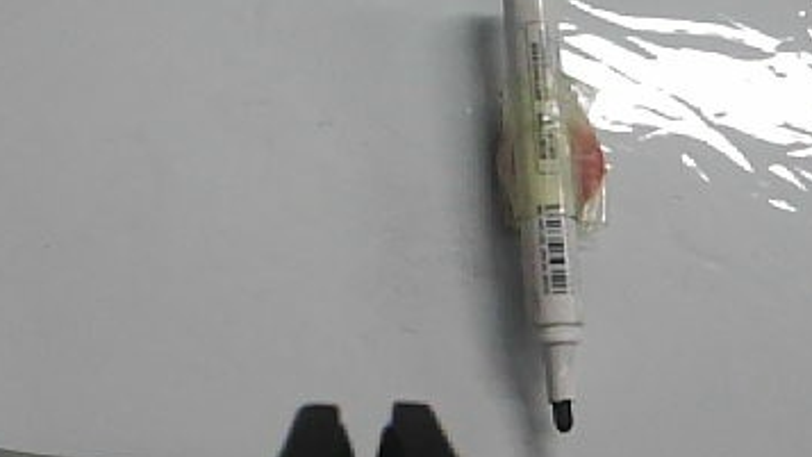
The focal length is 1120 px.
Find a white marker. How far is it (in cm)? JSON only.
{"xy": [544, 178], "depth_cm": 29.6}
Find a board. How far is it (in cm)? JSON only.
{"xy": [51, 76], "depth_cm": 32.8}
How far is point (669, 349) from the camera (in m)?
0.304
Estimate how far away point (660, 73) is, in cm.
33.3
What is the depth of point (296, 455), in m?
0.099
